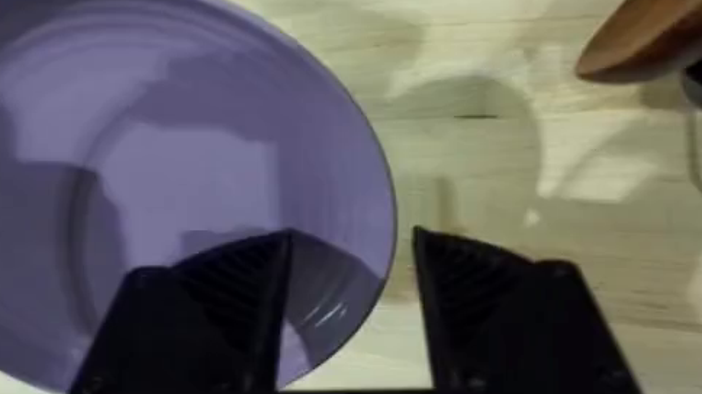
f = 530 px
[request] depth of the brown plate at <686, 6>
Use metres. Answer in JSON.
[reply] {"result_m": 0.129}
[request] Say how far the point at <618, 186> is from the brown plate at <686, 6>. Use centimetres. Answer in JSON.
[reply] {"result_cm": 23.5}
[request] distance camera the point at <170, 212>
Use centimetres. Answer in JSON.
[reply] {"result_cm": 21.9}
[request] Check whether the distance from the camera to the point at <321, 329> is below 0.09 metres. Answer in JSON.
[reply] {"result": false}
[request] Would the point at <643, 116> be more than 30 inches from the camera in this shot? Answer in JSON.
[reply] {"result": false}
